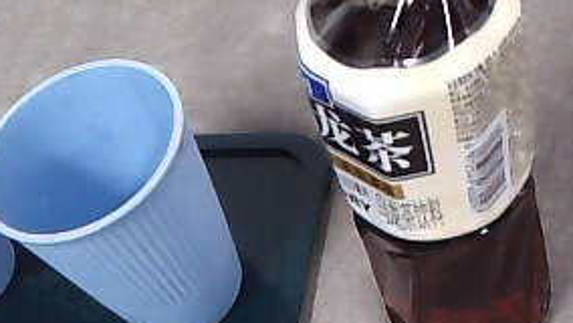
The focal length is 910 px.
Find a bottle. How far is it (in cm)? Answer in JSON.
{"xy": [408, 41], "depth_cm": 22.4}
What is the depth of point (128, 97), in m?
0.361
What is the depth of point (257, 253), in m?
0.410
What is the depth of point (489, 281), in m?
0.310
